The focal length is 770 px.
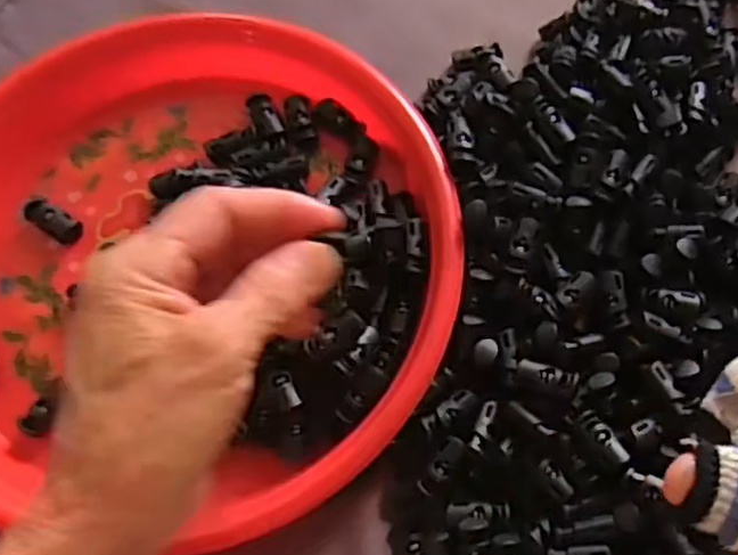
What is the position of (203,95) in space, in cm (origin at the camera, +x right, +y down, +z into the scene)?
(-8.5, -9.7, 42.8)

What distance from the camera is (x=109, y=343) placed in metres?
0.241

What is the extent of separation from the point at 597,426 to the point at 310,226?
0.150 m

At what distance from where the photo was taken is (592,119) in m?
0.360

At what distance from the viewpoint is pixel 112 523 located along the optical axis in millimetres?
235

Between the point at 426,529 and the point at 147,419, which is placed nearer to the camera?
the point at 147,419

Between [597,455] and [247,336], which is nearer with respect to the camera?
[247,336]

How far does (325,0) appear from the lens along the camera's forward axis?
43.8 centimetres

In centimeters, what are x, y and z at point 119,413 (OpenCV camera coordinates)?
(-6.9, 3.8, 23.3)

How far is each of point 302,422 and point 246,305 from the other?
4.57 inches

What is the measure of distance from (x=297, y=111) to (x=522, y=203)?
0.429 feet

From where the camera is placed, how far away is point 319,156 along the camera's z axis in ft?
1.340

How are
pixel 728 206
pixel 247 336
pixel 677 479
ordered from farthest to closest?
pixel 728 206, pixel 247 336, pixel 677 479

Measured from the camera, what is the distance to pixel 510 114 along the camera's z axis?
370 mm

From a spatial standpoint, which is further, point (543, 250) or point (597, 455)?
point (543, 250)

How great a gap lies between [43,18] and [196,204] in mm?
260

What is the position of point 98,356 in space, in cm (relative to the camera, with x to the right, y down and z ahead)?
(-7.7, 2.3, 24.1)

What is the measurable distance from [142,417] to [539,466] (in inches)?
6.74

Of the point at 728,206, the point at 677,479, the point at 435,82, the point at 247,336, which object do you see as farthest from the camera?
the point at 435,82

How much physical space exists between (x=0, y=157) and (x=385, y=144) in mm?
187

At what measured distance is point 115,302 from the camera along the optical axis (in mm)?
245

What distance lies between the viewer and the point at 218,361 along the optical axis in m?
0.238

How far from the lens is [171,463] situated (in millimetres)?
239
